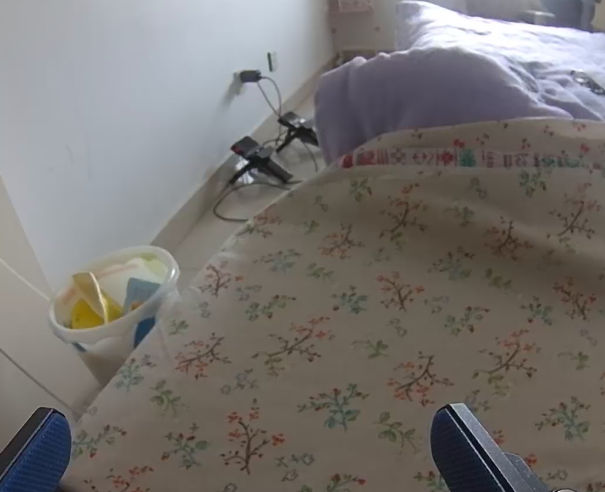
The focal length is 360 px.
* **the spot at pixel (204, 208) camera depth:** 132.4 cm
* **the spot at pixel (90, 81) compared to the spot at pixel (504, 435), nearer:** the spot at pixel (504, 435)
* **estimated depth of the spot at pixel (140, 168):** 98.1 cm
* **Euclidean the spot at pixel (187, 258)–the spot at pixel (204, 208):** 26.7 cm
* **the spot at pixel (193, 127) depth (from camera):** 122.2 cm
* **the spot at pixel (140, 168) distance from the spot at pixel (90, 81):** 29.8 cm
* **distance camera to the spot at pixel (213, 183):** 138.4 cm
* **the spot at pixel (187, 258) distance to camera:** 112.2 cm
